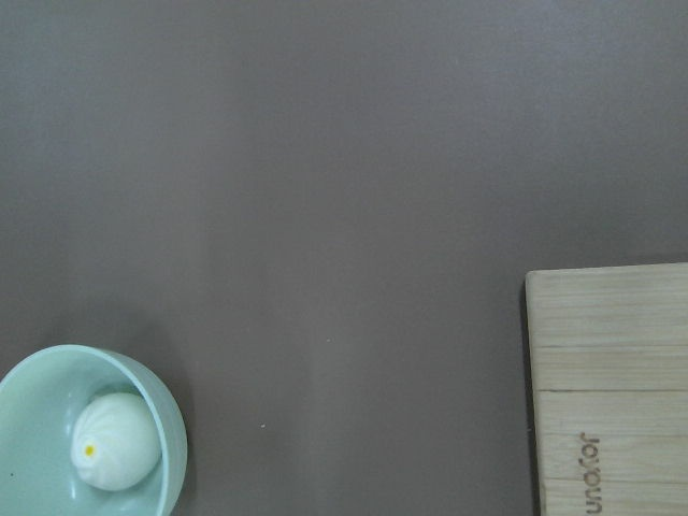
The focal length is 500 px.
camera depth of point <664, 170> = 27 centimetres.
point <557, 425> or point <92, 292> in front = Point <557, 425>.
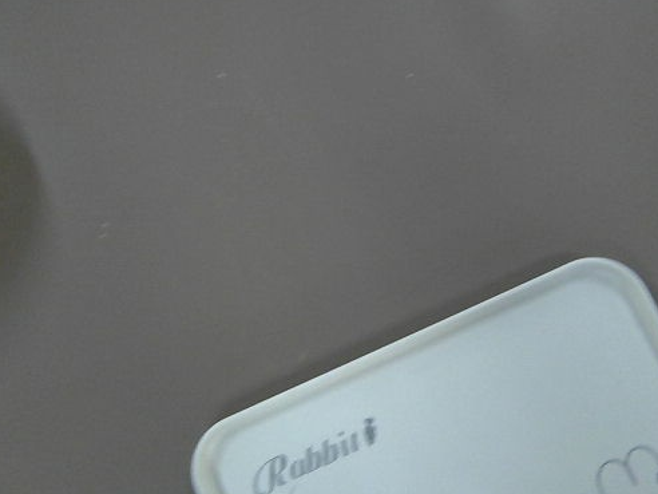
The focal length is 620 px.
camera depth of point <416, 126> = 41 centimetres.
